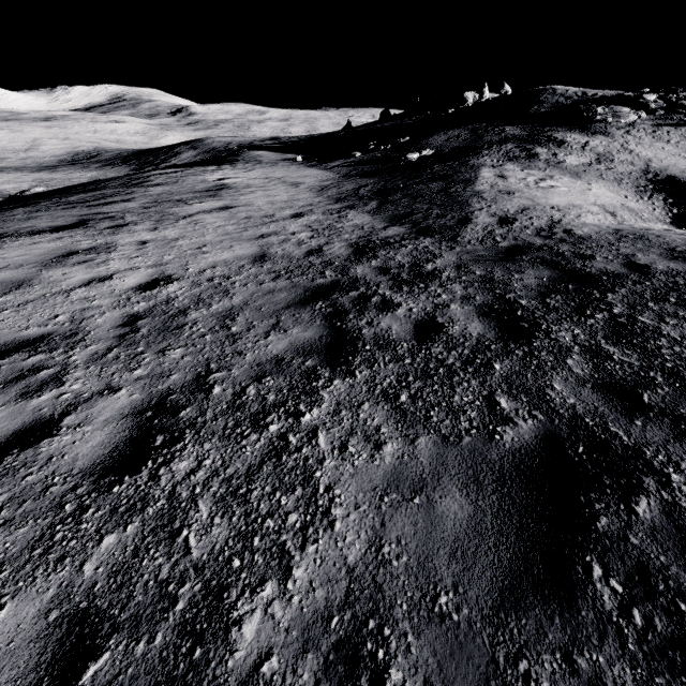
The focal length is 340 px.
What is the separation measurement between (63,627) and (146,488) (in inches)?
32.3

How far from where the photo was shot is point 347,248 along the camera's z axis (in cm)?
770

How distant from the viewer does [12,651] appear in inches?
65.9

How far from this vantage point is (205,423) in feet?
9.87

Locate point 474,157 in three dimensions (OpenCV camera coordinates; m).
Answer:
(6.80, -9.63, 17.77)

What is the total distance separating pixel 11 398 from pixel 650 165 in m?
23.6

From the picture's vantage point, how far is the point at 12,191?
43.3m

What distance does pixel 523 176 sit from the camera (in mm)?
13906

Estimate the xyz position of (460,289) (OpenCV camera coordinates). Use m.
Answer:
(1.82, -0.82, 5.32)

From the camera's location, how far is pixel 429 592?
1810 mm

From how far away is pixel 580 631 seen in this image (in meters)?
1.62

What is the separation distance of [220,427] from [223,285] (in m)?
3.64

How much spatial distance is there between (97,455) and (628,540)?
12.1ft

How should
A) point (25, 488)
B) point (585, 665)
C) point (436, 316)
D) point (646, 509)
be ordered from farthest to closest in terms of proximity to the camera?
point (436, 316)
point (25, 488)
point (646, 509)
point (585, 665)

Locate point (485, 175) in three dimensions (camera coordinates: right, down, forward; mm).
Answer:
(5551, -6556, 13406)

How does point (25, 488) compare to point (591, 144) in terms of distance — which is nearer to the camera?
point (25, 488)

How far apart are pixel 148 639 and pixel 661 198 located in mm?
18669

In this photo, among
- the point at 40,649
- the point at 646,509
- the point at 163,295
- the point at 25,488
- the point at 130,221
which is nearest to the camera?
the point at 40,649

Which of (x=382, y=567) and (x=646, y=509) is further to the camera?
(x=646, y=509)

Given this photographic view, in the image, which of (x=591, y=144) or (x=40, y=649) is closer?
(x=40, y=649)

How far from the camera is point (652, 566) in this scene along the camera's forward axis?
1.84 meters

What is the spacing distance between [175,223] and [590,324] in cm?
1009

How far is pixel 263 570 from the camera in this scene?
1949mm
